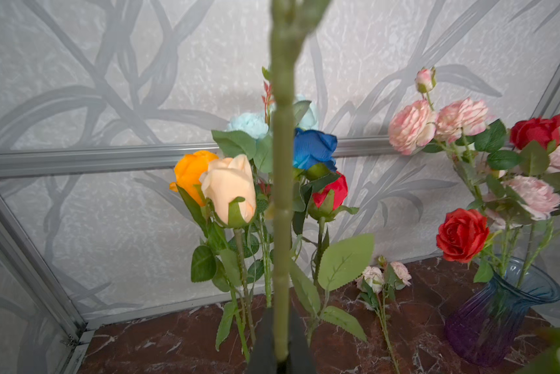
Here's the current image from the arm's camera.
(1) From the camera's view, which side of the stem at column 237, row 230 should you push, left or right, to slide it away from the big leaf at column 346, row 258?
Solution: right
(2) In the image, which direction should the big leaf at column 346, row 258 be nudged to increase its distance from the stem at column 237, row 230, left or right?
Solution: right
